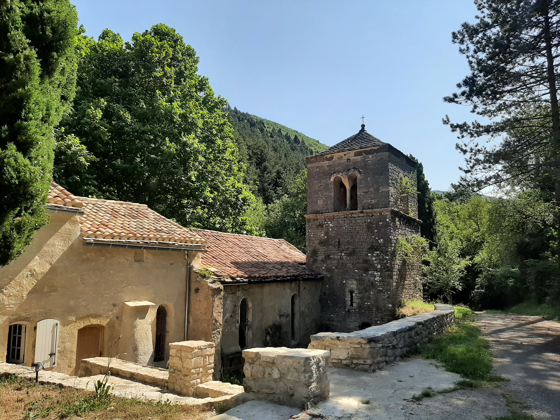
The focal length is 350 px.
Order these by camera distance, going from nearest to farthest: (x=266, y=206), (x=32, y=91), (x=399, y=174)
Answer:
(x=32, y=91) < (x=399, y=174) < (x=266, y=206)

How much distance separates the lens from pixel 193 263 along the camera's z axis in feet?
36.3

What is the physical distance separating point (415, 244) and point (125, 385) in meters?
14.1

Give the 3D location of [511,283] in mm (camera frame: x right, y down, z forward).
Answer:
(15106, 4800, 22875)

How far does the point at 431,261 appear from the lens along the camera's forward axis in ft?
59.3

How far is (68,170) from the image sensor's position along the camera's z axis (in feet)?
47.1

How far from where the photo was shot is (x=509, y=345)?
10742mm

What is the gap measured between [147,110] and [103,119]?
81.8 inches

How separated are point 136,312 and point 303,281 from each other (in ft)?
26.6

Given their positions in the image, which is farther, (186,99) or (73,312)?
(186,99)

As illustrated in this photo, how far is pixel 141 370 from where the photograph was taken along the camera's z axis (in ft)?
24.2

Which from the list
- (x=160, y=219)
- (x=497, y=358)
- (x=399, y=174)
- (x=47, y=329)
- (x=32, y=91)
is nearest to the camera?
(x=32, y=91)

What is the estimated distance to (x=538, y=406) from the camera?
543cm

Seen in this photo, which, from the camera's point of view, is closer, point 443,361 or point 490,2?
point 443,361

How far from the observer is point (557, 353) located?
9.54 meters

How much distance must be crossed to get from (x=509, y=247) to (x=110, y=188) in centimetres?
2246

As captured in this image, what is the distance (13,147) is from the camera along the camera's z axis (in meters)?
5.36

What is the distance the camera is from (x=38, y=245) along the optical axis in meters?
7.57

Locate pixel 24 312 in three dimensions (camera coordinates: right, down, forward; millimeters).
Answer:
(-5258, 2120, 7227)

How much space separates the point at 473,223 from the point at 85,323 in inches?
1372

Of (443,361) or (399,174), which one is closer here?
(443,361)

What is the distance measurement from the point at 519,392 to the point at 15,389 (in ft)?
27.5

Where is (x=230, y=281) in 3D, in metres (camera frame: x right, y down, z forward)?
(-1.58, 2.28, 11.27)
